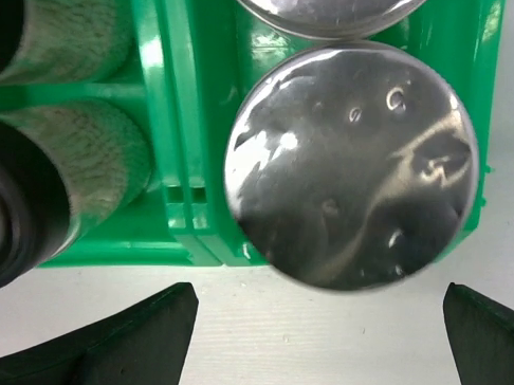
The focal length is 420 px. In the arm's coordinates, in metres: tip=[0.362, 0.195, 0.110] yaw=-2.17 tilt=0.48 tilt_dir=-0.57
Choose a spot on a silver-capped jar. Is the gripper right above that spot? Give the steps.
Silver-capped jar: at (352, 164)
Going straight down, the gripper lands at: (322, 202)
Gap right in the picture ≈ 0.012 m
Gap up in the picture ≈ 0.048 m
Picture right, in the arm's axes = (cos(yaw), sin(yaw)) = (cos(-2.17), sin(-2.17)) = (-0.564, -0.826)
Picture up, in the arm's axes = (-sin(yaw), cos(yaw)) = (0.826, -0.564)
Move = gap right × picture right + gap up × picture up = 0.012 × (-0.564, -0.826) + 0.048 × (0.826, -0.564) = (0.033, -0.037) m
Goal = tip + move = (0.362, 0.195) + (0.033, -0.037) = (0.395, 0.158) m
Distance to move = √(0.033² + (-0.037)²) = 0.050 m
Lined up (within 0.02 m)? 0.050 ≥ 0.02, so no
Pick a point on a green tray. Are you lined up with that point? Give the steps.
Green tray: at (204, 50)
Going straight down, the gripper lands at: (322, 202)
Gap right in the picture ≈ -0.042 m
Gap up in the picture ≈ 0.081 m
Picture right, in the arm's axes = (cos(yaw), sin(yaw)) = (cos(-2.17), sin(-2.17)) = (-0.564, -0.826)
Picture up, in the arm's axes = (-sin(yaw), cos(yaw)) = (0.826, -0.564)
Move = gap right × picture right + gap up × picture up = -0.042 × (-0.564, -0.826) + 0.081 × (0.826, -0.564) = (0.091, -0.011) m
Goal = tip + move = (0.362, 0.195) + (0.091, -0.011) = (0.453, 0.184) m
Distance to move = √(0.091² + (-0.011)²) = 0.092 m
Lined up (within 0.02 m)? 0.092 ≥ 0.02, so no
